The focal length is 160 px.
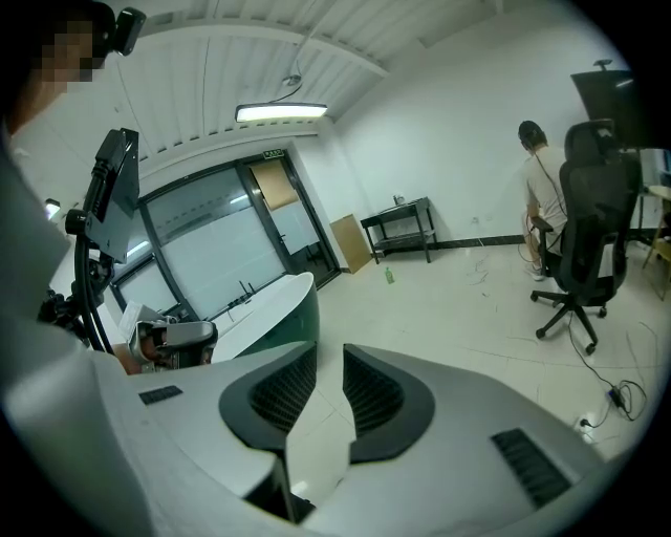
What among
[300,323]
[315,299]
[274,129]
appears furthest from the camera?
[274,129]

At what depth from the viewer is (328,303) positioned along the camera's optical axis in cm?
222.7

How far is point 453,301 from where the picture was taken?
1.220 m

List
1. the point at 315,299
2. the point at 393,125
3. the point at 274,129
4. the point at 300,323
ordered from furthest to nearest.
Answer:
the point at 274,129, the point at 393,125, the point at 315,299, the point at 300,323

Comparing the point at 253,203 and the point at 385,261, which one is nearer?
the point at 253,203

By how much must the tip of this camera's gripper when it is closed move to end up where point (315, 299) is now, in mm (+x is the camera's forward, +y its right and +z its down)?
(1196, -149, 213)

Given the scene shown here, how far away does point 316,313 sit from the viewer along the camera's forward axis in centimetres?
131.6

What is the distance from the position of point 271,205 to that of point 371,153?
5.978ft

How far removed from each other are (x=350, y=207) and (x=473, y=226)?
2.034 metres

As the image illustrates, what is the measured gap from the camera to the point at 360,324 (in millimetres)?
1546

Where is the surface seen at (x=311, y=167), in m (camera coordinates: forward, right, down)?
(2.429, -0.370, -1.699)

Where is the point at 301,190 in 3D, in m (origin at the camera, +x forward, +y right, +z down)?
(2.661, -0.579, -1.381)

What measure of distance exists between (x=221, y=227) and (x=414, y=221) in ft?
9.605

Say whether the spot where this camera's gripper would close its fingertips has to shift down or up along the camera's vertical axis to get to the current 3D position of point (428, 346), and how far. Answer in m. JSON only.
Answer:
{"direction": "down", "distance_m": 0.514}

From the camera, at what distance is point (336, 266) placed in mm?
3116

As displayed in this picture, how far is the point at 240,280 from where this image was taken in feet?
7.047

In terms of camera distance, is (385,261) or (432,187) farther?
(385,261)

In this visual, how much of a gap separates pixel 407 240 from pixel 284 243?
1.900 meters

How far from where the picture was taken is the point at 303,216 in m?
2.722

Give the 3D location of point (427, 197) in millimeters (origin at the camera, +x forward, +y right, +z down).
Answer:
(1978, 1333, -996)

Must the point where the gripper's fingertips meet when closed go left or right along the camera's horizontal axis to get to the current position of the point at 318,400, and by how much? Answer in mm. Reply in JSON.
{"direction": "left", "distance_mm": 102}

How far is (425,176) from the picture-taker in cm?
183.8

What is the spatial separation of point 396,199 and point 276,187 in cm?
198.2

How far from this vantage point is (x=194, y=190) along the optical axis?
5.747 feet

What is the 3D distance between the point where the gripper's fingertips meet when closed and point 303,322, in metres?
1.166

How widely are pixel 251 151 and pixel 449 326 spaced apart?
3.334 metres
